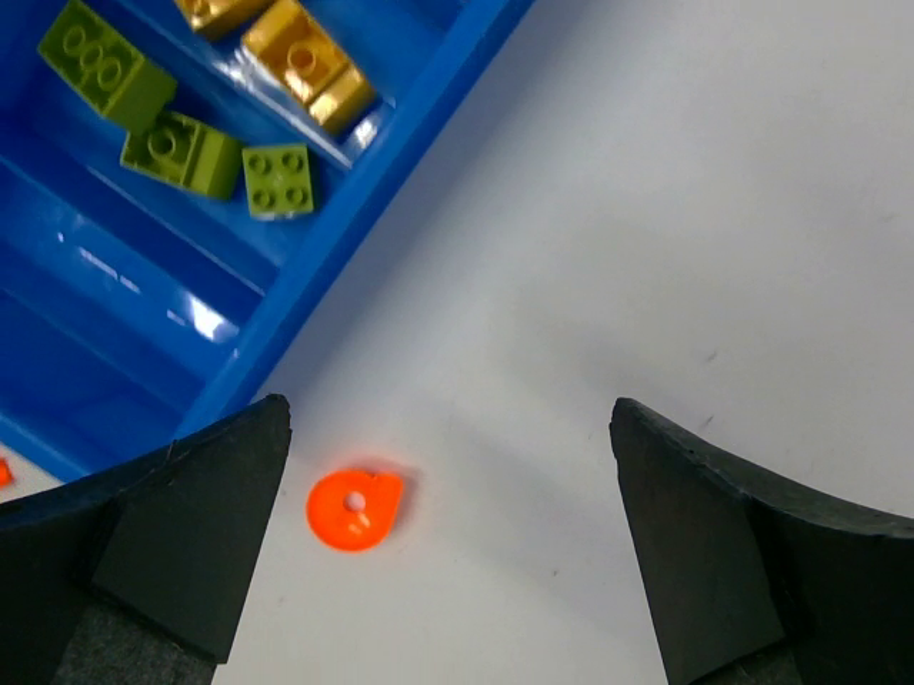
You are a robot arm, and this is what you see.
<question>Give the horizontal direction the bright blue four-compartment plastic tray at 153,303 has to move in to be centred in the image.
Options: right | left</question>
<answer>right</answer>
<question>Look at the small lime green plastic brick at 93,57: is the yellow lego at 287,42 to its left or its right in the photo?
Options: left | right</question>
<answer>right</answer>
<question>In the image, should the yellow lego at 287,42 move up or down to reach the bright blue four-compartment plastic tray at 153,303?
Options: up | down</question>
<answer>down</answer>
